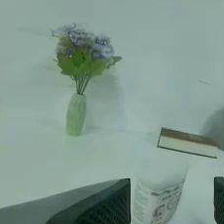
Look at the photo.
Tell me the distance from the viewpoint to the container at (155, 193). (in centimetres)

15.1 centimetres.

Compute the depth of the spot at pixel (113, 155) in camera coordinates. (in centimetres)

39.9 centimetres.

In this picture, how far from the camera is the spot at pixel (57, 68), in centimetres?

58.5 centimetres.

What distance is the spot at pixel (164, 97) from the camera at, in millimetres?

663 millimetres.

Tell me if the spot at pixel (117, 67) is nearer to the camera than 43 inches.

Yes.

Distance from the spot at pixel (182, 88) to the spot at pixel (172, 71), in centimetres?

10.0 centimetres.

